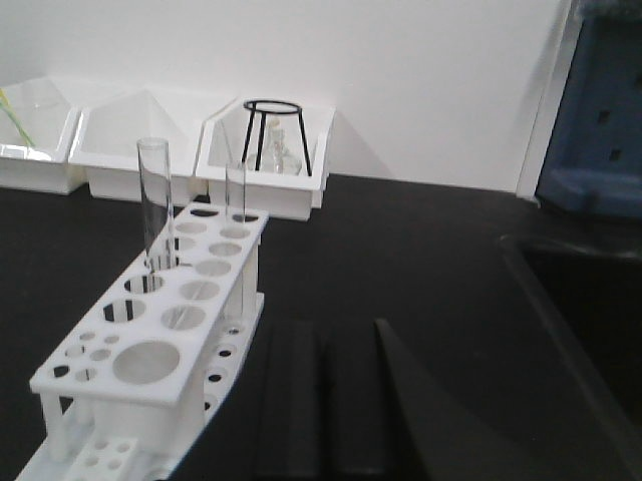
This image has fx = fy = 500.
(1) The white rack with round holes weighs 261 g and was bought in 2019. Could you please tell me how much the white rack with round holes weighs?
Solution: The white rack weighs 261 g.
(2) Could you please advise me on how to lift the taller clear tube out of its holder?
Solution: Grip it gently around its upper part and pull it straight up, as it may be fragile.
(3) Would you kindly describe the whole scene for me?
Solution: A white rack with many round holes stands on a black bench, holding two clear tubes. Behind it is a row of white open bins against a pale wall, one of which has a black stand and a clear bottle in it. On the right there is a dark recessed basin, with a dark blue object behind it.
(4) What's the range from the camera to the point at (x=135, y=225) (cm)?
Solution: 59.3 cm
(5) Looking at this photo, would you say the point at (x=385, y=23) is nearer to the camera than the rack at (x=149, y=363)?
Solution: No
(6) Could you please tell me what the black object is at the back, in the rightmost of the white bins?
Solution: A tripod stand with a ring top
(7) For my depth test, please say which of the point at (x=299, y=346) and the point at (x=74, y=414) is the farther object.
Solution: The point at (x=74, y=414)
